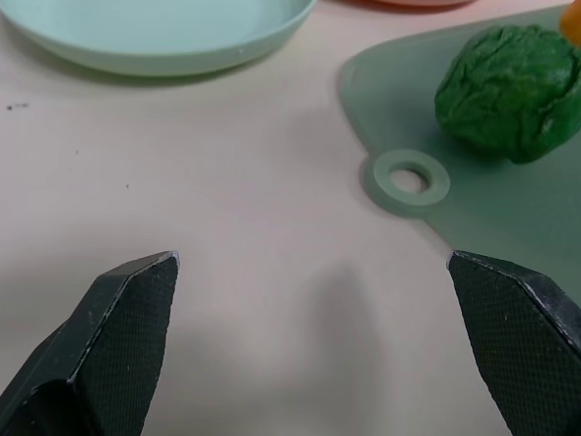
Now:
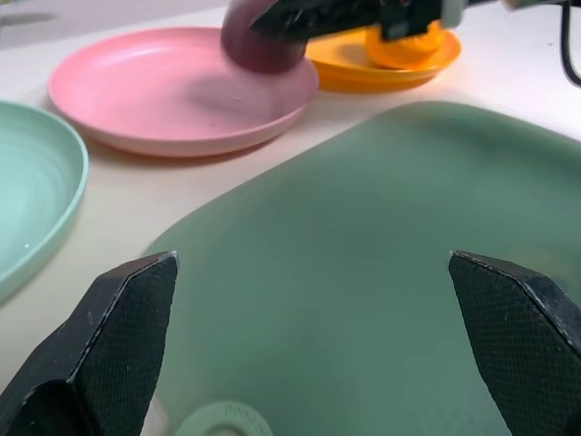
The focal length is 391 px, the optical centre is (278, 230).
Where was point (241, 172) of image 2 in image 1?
[429, 29]
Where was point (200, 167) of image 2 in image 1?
[392, 18]
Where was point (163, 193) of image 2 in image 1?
[361, 30]
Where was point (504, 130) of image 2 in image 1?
out of view
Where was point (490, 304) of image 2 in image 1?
on the gripper
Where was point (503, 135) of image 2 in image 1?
out of view
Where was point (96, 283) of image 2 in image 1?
on the gripper
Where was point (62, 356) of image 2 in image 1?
on the gripper
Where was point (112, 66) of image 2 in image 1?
out of view
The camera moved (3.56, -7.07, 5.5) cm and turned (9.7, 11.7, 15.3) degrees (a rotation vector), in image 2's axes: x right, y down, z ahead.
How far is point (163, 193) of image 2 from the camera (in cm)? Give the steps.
Same point in image 1: (361, 30)
Lens distortion: small
With the camera's turn undone = (361, 30) rotated by (-9.7, -11.7, -15.3) degrees = (235, 105)
Shift in y = 105 - 193 = -88 px
Pixels from centre = 105 - 230 = -125 px
Depth = (focal length × move down - pixels from centre × move ahead) / shift = (391 × (-7.07) - (-125) × 5.5) / (-88) = (-2764.37 - (-687.5)) / (-88) = -2076.87 / (-88) = 23.6 cm
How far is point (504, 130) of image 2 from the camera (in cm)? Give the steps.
Same point in image 1: out of view, so can't triangulate
Estimated depth ≈ 29.3 cm
